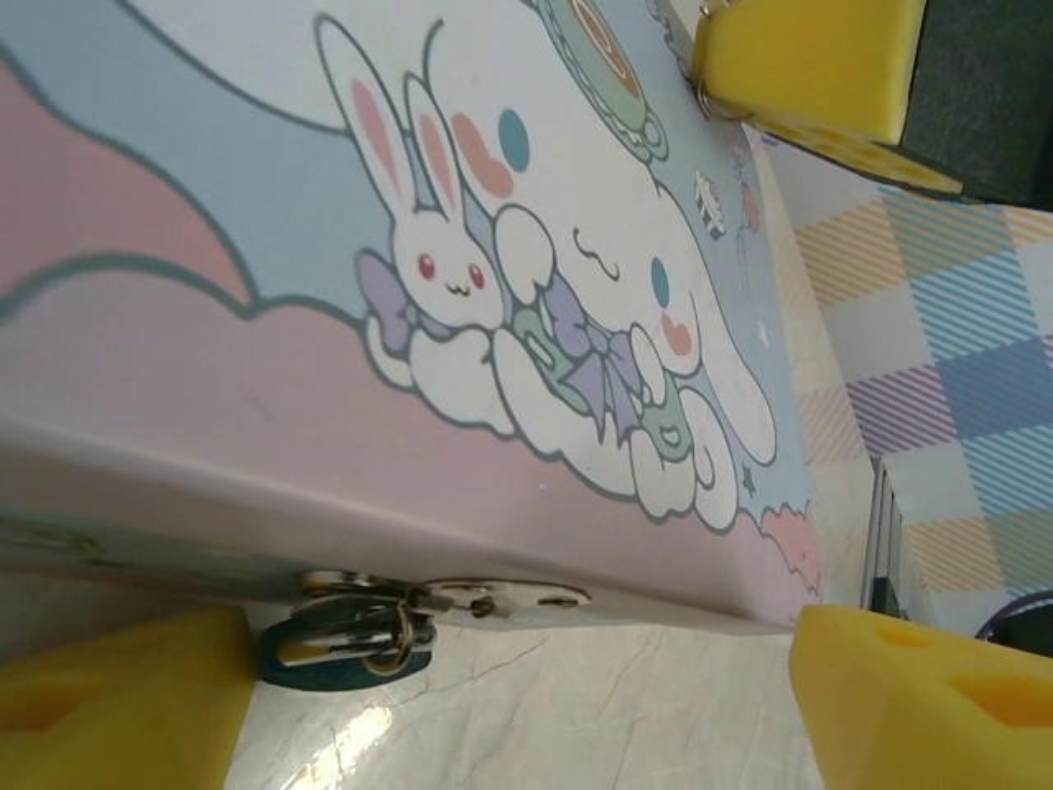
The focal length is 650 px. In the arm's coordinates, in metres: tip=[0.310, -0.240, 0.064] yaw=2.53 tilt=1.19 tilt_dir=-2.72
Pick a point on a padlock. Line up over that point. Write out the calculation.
Padlock: at (343, 634)
Spot straight below the gripper: (522, 641)
Error right in the image ≈ -0.024 m
Error up in the image ≈ -0.001 m
Image right, in the arm's axes = (cos(yaw), sin(yaw)) = (cos(2.53), sin(2.53)) = (-0.819, 0.574)
Image up, in the arm's axes = (-sin(yaw), cos(yaw)) = (-0.574, -0.819)
Move = error right · image right + error up · image up = -0.024 · (-0.819, 0.574) + (-0.001) · (-0.574, -0.819) = (0.020, -0.013) m
New position = tip + move = (0.310, -0.240) + (0.020, -0.013) = (0.330, -0.253) m
Distance to move = √(0.020² + (-0.013)²) = 0.024 m
Lined up before moving (within 0.02 m)? 0.024 ≥ 0.02, so no
